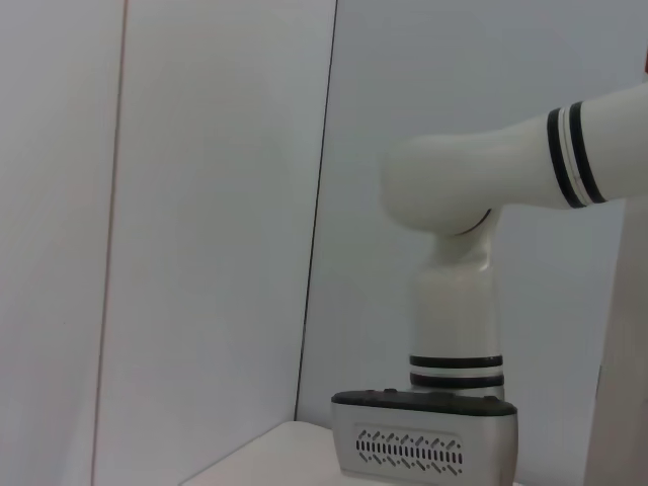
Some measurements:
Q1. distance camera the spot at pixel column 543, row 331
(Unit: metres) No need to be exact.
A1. Approximately 0.77m.

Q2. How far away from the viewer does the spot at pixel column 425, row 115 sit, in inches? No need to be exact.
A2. Approximately 31in.

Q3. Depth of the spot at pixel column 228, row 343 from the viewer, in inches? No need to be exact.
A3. Approximately 28in.

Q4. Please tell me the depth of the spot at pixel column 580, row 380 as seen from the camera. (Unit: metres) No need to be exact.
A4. Approximately 0.75m.

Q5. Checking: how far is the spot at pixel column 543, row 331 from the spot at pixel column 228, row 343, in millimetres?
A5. Approximately 385mm.

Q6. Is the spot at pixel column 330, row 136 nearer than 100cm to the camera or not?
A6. Yes.

